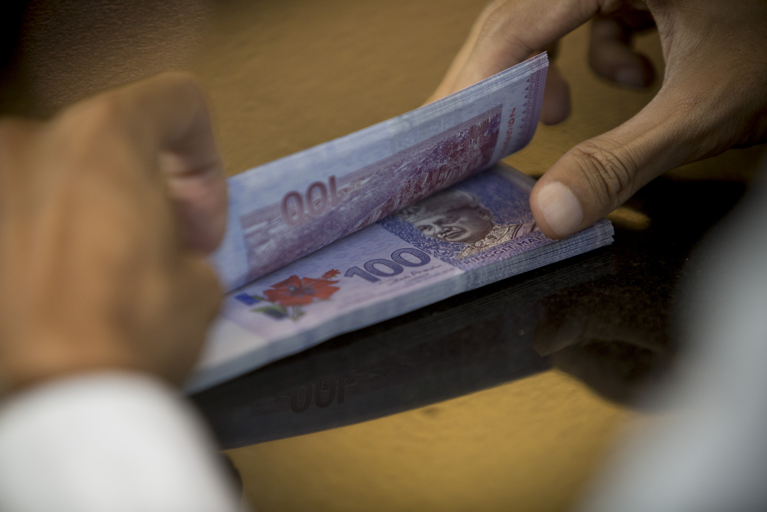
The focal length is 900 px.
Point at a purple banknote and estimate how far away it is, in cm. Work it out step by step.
Position in the image: (373, 171)
Edge pixels: (212, 259), (544, 84)
Size in pixels = sqrt((544 - 212)^2 + (259 - 84)^2) = 375 px
Actual size ≈ 10.7 cm
Depth = focal length * actual size / size in pixels = 900 * 10.7 / 375 = 25.7 cm
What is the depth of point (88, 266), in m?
0.163
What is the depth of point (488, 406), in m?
0.210
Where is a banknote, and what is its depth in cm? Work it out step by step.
Position in the image: (387, 272)
Edge pixels: (187, 385), (604, 219)
Size in pixels = sqrt((604 - 187)^2 + (385 - 219)^2) = 449 px
Actual size ≈ 12.3 cm
Depth = focal length * actual size / size in pixels = 900 * 12.3 / 449 = 24.7 cm
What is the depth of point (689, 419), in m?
0.205
